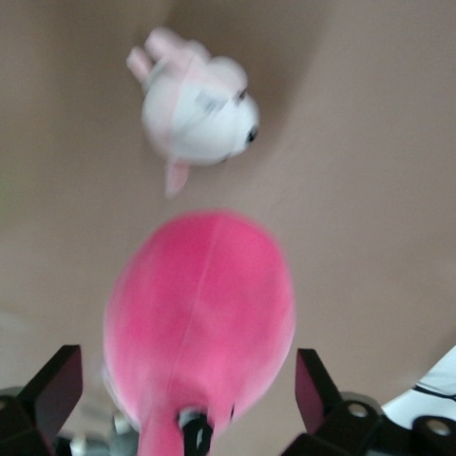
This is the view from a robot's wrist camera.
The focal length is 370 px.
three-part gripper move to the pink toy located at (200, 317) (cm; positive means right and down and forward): [0, 0, 7]
